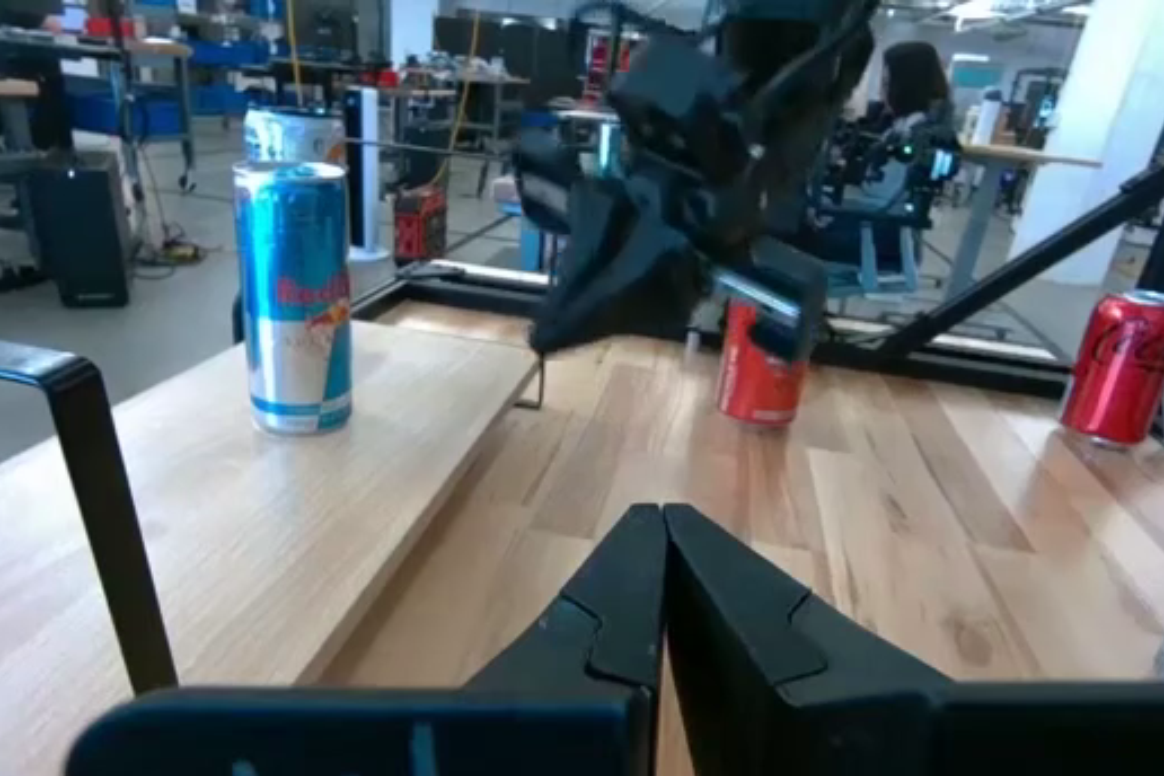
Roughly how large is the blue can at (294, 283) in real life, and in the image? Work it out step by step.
Actual size ≈ 13.9 cm
Endpoints: (289, 163), (302, 431)
Size in the image = √((302 - 289)² + (431 - 163)²) = 268 px
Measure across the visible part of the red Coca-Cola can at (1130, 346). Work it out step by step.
Actual size ≈ 12.3 cm
Endpoints: (1095, 438), (1152, 293)
Size in the image = √((1152 - 1095)² + (438 - 293)²) = 156 px
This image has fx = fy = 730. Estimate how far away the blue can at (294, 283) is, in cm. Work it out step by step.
Distance from the camera = focal length · actual size / size in the image = 730 · 13.9 / 268 = 37.9 cm
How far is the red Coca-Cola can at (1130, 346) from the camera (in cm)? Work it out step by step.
Distance from the camera = focal length · actual size / size in the image = 730 · 12.3 / 156 = 57.6 cm
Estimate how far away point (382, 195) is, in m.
4.821
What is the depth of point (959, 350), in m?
0.771
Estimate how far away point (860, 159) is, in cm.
228.8
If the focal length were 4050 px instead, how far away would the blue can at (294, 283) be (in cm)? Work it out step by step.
Distance from the camera = focal length · actual size / size in the image = 4050 · 13.9 / 268 = 210.1 cm
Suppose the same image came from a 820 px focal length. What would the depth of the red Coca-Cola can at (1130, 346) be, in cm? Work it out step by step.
Distance from the camera = focal length · actual size / size in the image = 820 · 12.3 / 156 = 64.7 cm
